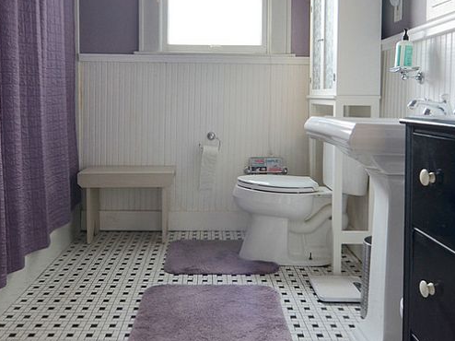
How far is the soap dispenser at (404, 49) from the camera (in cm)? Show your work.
Edges: (405, 29), (404, 69)
True size ≈ 17.5 cm
Apparent size = √((405 − 404)² + (69 − 29)²) = 40 px
Focal length ≈ 450 px
Depth = focal length × true size ÷ apparent size = 450 × 17.5 ÷ 40 = 196.9 cm
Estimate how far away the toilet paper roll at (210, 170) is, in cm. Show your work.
Edges: (210, 144), (206, 190)
True size ≈ 31.7 cm
Apparent size = √((210 − 206)² + (190 − 144)²) = 46 px
Depth = focal length × true size ÷ apparent size = 450 × 31.7 ÷ 46 = 310.1 cm
